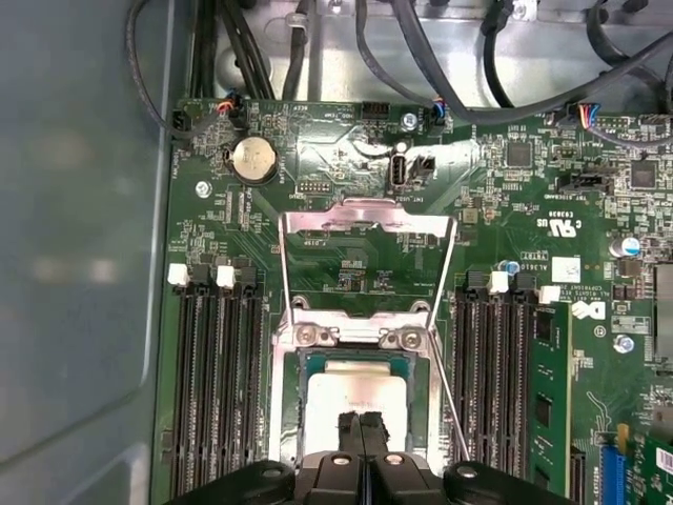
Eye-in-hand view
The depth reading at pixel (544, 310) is 0.173 metres.
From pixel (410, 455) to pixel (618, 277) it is 0.141 metres.
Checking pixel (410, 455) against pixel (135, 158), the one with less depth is pixel (410, 455).
